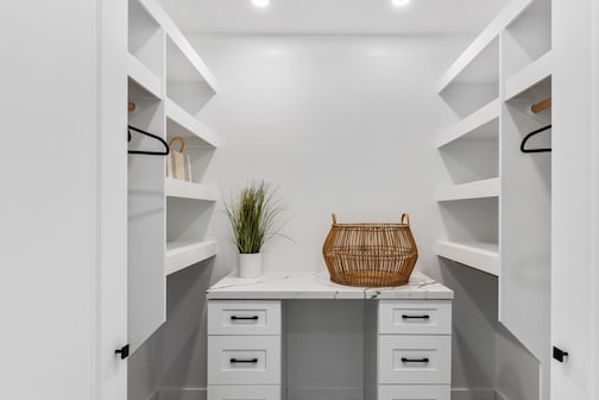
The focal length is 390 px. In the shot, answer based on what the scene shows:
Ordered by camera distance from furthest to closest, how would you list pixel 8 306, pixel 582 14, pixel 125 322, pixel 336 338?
pixel 336 338, pixel 125 322, pixel 582 14, pixel 8 306

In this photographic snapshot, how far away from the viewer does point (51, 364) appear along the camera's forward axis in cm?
69

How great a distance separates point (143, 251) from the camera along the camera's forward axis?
1.67 metres

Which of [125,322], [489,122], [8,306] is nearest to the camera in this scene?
[8,306]

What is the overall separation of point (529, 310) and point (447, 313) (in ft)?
1.63

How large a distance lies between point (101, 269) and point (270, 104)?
195 centimetres

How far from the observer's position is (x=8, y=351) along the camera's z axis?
59cm

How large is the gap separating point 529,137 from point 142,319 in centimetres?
177

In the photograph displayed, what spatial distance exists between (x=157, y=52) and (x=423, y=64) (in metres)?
1.68

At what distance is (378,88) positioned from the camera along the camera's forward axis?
258 cm

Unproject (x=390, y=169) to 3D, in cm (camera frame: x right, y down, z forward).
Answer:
(61, -20, 256)

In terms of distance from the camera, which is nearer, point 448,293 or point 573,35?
point 573,35

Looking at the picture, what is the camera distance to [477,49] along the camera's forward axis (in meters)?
1.92

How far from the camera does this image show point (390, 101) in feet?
8.45

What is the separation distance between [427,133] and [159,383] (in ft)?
7.97

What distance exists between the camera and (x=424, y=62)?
8.41ft

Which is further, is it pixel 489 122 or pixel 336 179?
pixel 336 179

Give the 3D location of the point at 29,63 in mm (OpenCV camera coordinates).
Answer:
(-434, -218, 658)

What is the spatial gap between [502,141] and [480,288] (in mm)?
1273

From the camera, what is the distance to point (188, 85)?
264 cm

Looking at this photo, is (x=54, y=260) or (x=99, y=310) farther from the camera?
(x=99, y=310)

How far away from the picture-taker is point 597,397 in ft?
2.29

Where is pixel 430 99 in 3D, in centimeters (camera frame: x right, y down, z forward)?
(88, -67, 256)
